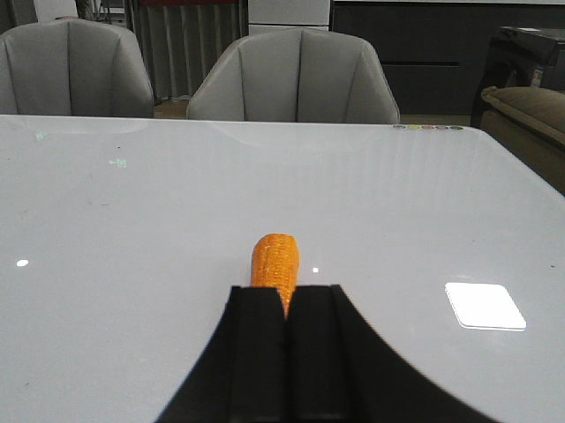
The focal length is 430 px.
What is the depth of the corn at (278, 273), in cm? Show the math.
Real size ~ 3.9 cm
Edge pixels: (251, 270), (297, 276)
Size in pixels = sqrt((297 - 251)**2 + (276 - 270)**2) = 46 px
Distance from the camera = focal length * real size / size in pixels = 430 * 3.9 / 46 = 36.5 cm
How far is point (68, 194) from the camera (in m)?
0.580
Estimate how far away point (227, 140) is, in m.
0.786
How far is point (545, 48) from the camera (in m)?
1.627
